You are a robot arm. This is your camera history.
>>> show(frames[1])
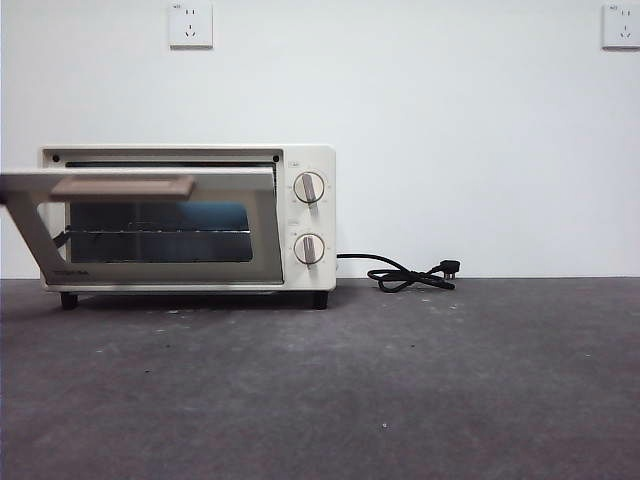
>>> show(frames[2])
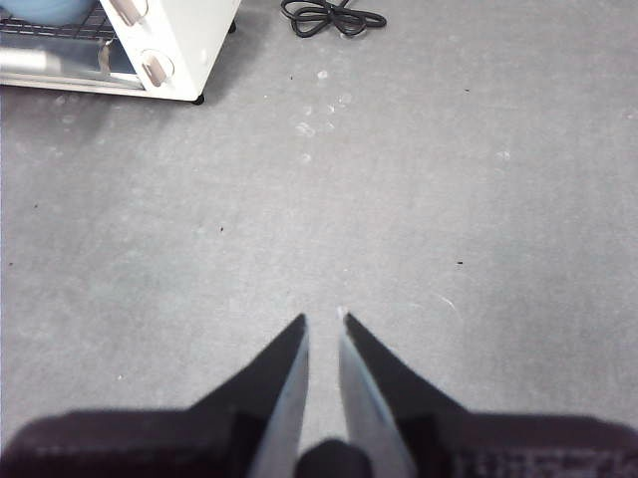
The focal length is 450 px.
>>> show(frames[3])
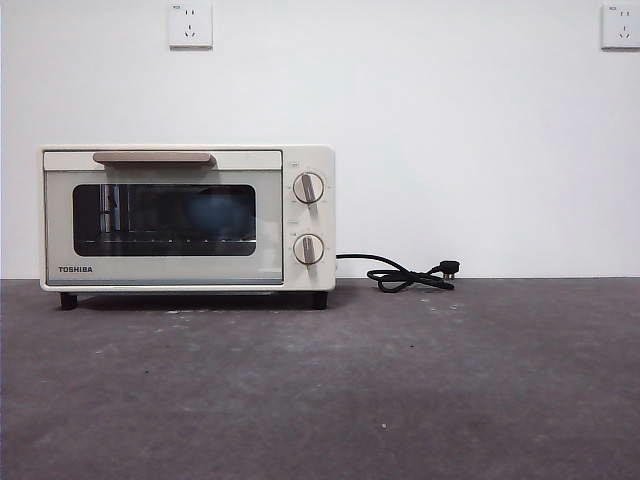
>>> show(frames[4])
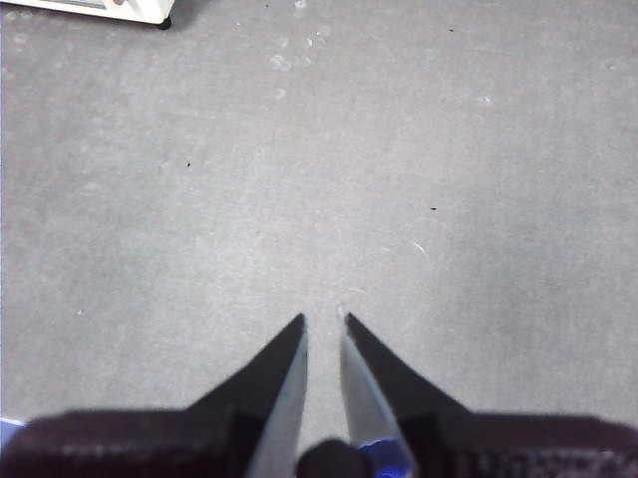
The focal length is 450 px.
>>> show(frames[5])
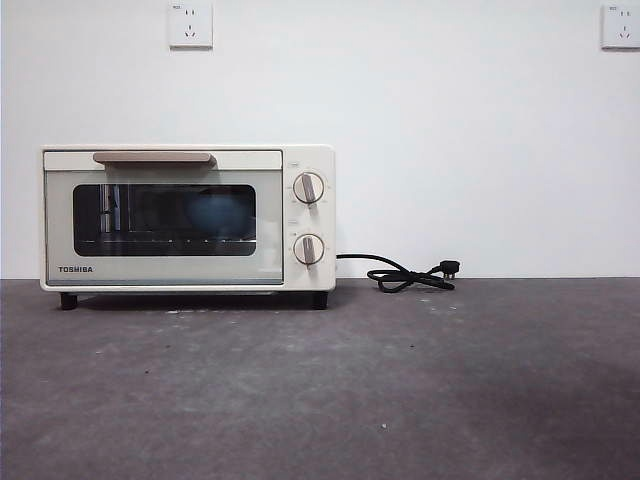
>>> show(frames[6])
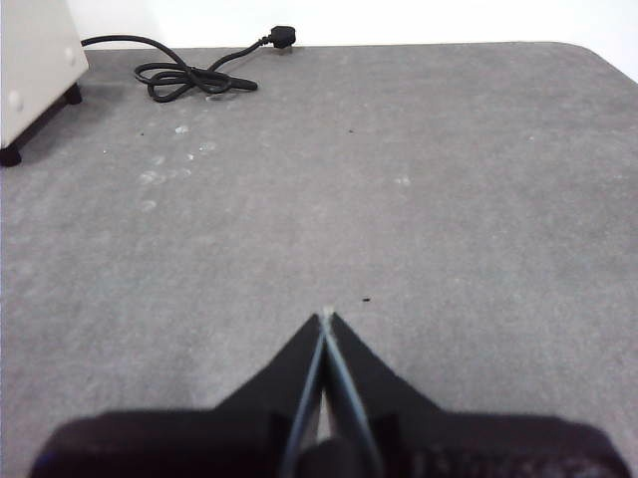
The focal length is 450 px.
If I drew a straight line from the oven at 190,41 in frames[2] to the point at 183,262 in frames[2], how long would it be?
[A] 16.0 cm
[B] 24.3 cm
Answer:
B
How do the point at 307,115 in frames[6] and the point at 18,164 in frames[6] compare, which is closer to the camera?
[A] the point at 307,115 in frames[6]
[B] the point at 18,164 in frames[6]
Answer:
B
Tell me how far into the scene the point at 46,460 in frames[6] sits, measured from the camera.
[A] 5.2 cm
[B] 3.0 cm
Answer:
A
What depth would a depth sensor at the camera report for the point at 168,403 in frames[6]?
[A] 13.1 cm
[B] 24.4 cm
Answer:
B
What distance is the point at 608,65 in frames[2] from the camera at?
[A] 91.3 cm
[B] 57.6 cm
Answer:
B
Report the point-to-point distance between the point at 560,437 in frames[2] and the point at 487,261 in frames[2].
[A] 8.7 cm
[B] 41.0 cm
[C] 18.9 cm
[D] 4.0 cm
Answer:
B
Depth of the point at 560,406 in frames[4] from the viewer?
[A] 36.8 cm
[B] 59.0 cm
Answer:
A
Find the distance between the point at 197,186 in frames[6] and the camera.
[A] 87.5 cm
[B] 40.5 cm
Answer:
B
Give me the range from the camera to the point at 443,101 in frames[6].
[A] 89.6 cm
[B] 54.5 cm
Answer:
B
